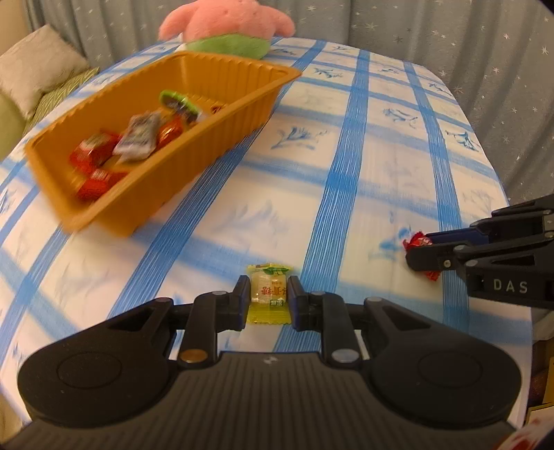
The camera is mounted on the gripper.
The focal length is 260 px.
closer to camera: the spot at pixel (267, 439) or the checked tablecloth at (346, 172)? -> The spot at pixel (267, 439)
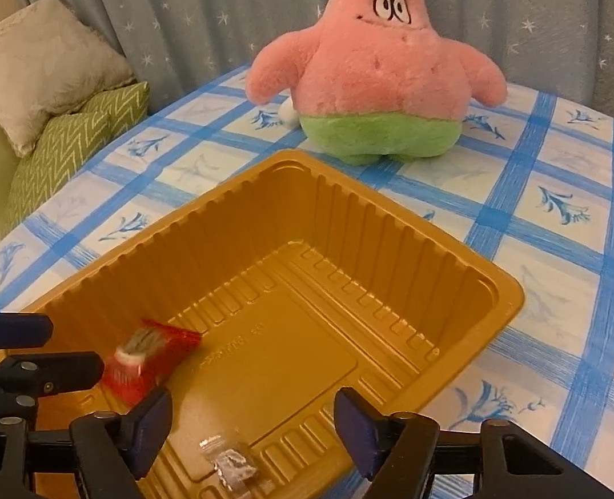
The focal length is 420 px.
closer to camera: the red snack at (148, 356) or the pink plush at (374, 70)? -> The red snack
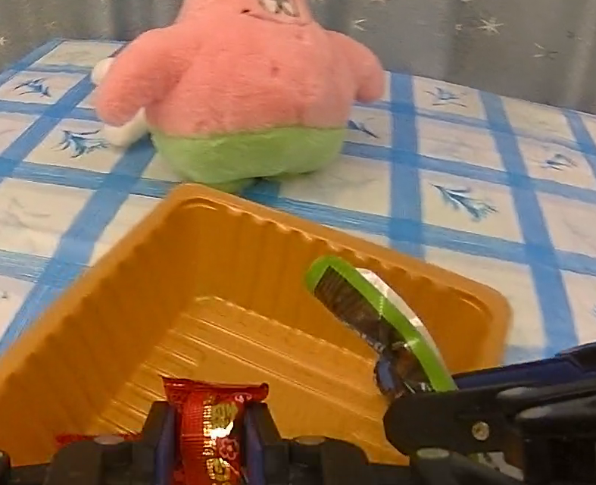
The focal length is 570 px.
closer to camera: the pink star plush toy at (250, 48) or the spot at pixel (72, 86)? -> The pink star plush toy at (250, 48)
